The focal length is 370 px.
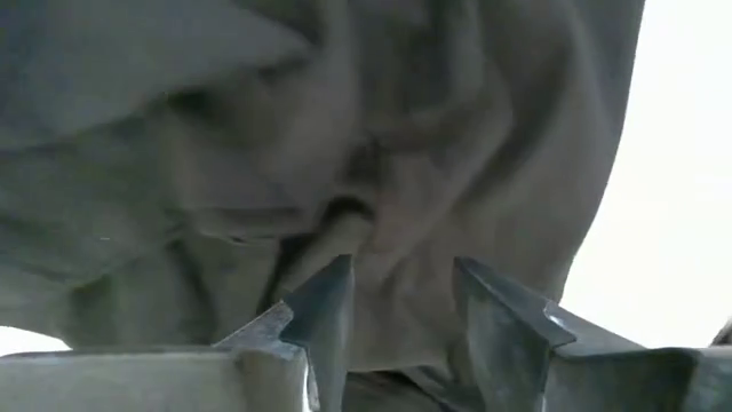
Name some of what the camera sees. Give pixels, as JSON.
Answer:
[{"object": "cloth", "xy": [342, 212]}]

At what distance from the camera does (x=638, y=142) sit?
0.17 metres

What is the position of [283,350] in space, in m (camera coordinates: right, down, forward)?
(-0.013, 0.022, 0.056)

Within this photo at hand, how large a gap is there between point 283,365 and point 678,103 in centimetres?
20.5

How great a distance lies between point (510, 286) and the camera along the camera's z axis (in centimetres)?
8.3

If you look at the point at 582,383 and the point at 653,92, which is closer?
the point at 582,383

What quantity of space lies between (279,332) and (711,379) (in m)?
0.06

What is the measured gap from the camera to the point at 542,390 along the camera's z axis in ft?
0.20

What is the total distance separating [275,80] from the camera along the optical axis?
0.412ft

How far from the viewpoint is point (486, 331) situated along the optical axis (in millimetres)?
82

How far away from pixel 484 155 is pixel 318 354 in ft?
0.34

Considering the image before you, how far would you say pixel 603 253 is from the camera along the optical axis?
0.682 ft

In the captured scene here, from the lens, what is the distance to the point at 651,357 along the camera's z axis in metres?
0.04

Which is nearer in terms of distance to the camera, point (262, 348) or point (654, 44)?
point (262, 348)

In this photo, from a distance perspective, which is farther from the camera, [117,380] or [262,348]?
[262,348]

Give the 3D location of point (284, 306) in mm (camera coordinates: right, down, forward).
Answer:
(-17, 19, 73)

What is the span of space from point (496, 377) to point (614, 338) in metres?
0.03

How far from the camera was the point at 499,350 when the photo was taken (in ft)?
0.25
